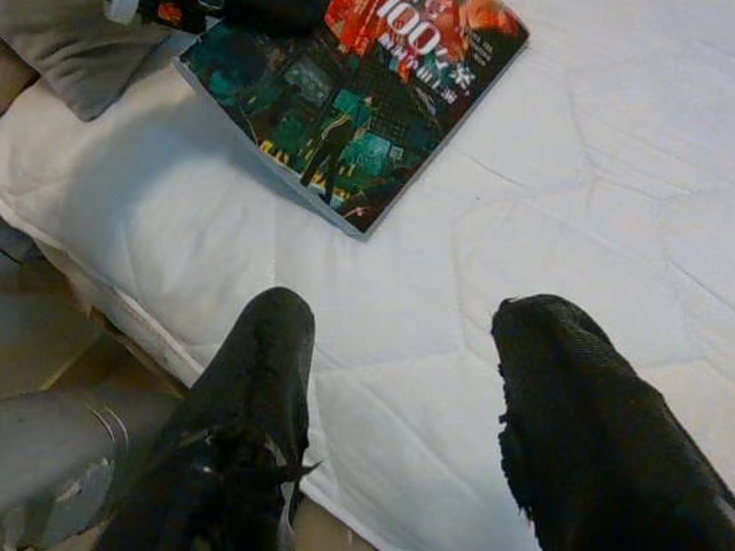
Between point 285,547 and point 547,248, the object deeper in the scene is point 547,248.
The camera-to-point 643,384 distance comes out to 71 millimetres.
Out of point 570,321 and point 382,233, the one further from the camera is point 382,233.
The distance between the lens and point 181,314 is 373 millimetres.
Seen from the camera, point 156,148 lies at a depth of 397 millimetres.
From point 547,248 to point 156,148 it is 285 millimetres.
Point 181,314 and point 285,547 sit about 322 millimetres from each other.
